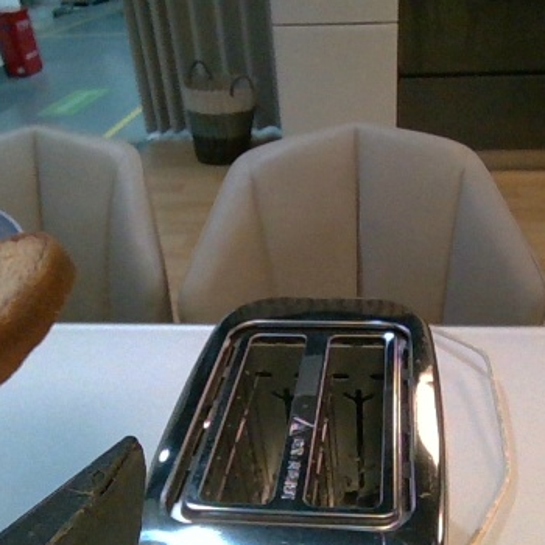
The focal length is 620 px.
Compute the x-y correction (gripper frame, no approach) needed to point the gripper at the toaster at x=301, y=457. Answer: Left 3.3 centimeters, then down 15.5 centimeters.
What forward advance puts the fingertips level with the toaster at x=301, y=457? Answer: 17.3 centimeters.
